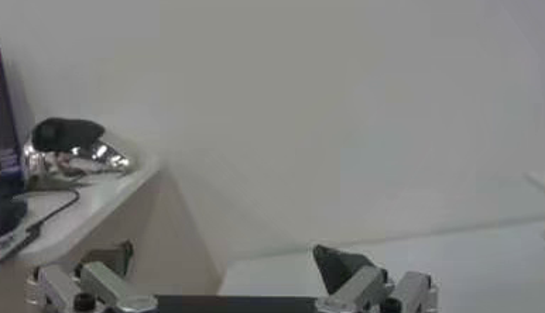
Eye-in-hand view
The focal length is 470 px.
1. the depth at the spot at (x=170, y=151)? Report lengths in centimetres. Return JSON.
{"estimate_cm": 80.7}
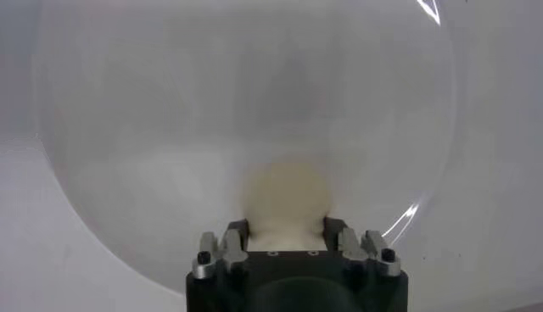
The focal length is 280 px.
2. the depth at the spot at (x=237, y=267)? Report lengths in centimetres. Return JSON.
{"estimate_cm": 15.1}
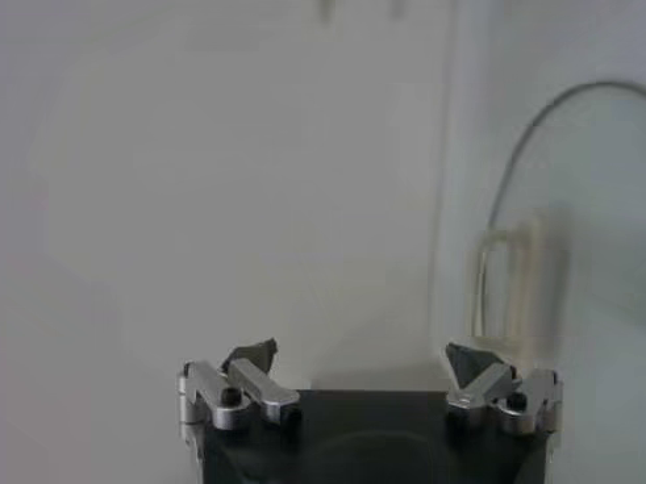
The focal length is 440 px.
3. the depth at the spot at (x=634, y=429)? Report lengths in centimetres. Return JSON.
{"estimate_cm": 23.5}
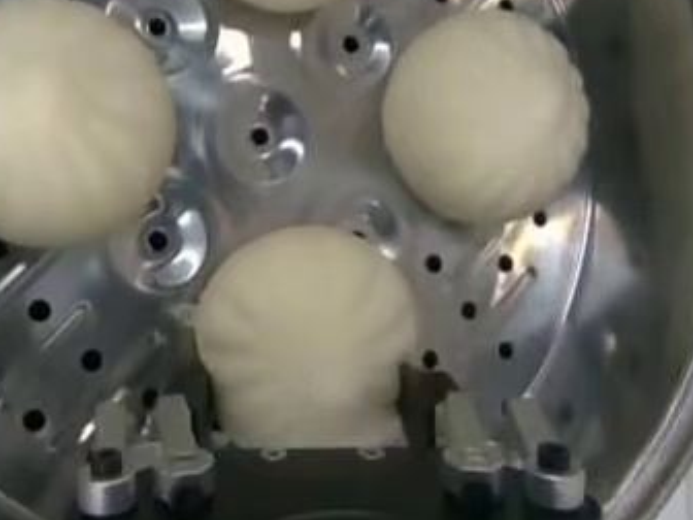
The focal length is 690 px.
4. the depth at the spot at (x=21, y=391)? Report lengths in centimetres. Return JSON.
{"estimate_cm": 19.8}
